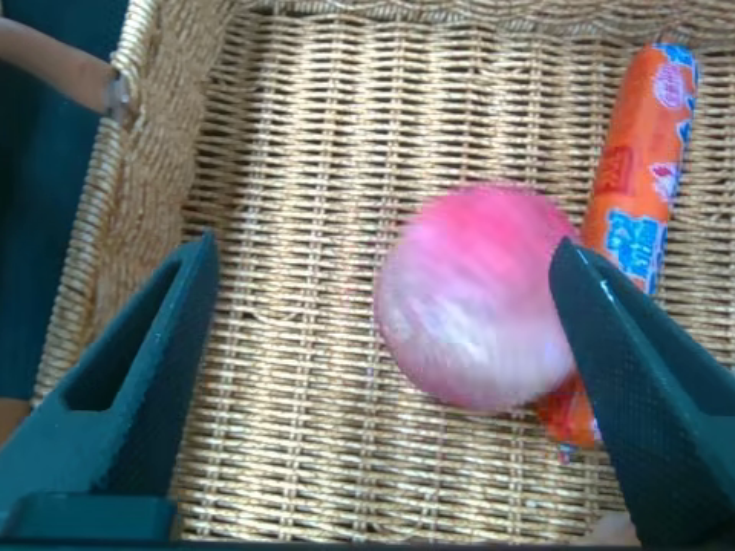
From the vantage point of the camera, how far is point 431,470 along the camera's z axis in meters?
0.198

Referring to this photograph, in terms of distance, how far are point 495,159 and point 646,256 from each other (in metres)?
0.074

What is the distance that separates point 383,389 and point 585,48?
181 mm

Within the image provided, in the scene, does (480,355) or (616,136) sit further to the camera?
(616,136)

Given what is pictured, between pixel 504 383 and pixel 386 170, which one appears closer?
pixel 504 383

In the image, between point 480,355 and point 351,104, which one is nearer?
point 480,355

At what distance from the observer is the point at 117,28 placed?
23.6cm

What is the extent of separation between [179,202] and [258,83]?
6.9cm

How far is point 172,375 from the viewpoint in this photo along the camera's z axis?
0.323 feet

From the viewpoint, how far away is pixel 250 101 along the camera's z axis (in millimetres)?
228

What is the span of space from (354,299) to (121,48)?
4.88 inches

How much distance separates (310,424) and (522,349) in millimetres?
93

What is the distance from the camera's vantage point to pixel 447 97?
0.229 meters

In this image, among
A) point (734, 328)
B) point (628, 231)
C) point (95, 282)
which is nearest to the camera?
point (95, 282)

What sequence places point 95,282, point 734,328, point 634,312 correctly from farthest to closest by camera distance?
point 734,328
point 95,282
point 634,312

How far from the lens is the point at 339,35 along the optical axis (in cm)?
23.5

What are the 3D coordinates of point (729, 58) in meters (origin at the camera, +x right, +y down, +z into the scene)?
(0.164, -0.098, 0.232)

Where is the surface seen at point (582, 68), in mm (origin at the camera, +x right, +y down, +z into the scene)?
(98, -95, 232)

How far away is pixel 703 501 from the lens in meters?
0.075

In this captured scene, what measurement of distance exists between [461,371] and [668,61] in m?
0.154

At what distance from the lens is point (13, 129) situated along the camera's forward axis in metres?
0.227

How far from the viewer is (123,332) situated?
96mm

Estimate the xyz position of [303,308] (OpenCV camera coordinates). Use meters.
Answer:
(-0.027, 0.014, 0.209)
